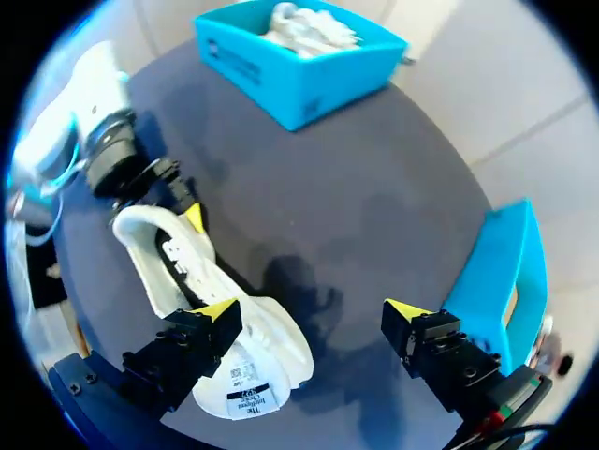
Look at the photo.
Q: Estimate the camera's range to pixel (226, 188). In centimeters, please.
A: 26.3 centimeters or so.
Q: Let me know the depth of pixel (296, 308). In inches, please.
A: Pixel (296, 308) sits about 10.0 inches away.
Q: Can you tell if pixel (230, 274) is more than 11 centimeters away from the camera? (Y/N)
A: Y.
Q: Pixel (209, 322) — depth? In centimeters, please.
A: About 7.2 centimeters from the camera.
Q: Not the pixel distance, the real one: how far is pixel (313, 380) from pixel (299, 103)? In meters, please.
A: That's roughly 0.407 meters.
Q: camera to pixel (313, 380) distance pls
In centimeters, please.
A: 23.9 centimeters from the camera.
